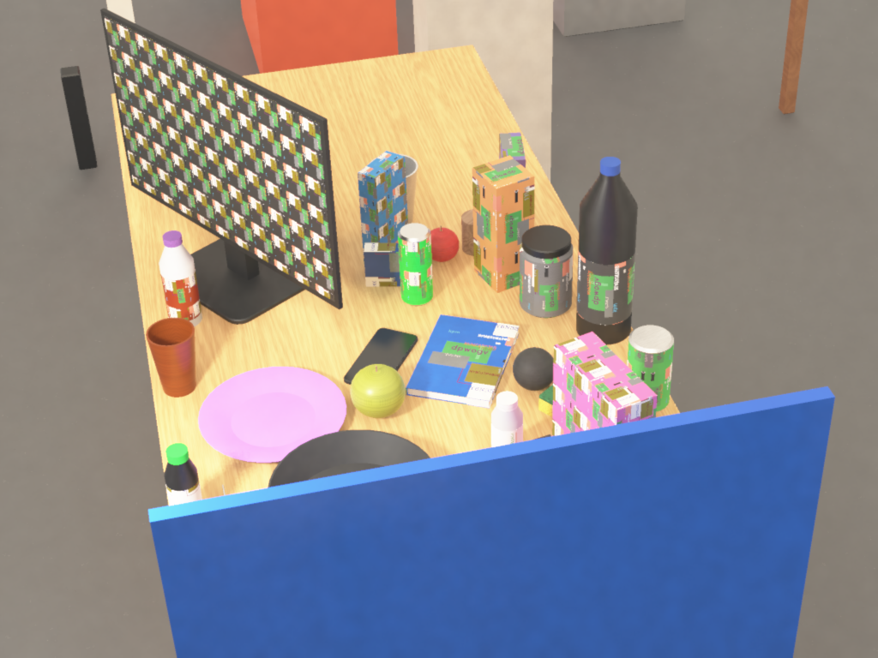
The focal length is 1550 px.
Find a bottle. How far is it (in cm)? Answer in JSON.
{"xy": [181, 475], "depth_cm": 208.4}
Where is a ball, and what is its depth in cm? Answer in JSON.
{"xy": [533, 368], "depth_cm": 232.3}
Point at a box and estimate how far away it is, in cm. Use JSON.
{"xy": [382, 198], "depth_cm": 256.1}
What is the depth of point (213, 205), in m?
2.553
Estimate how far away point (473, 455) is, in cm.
171.8
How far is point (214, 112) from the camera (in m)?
2.418
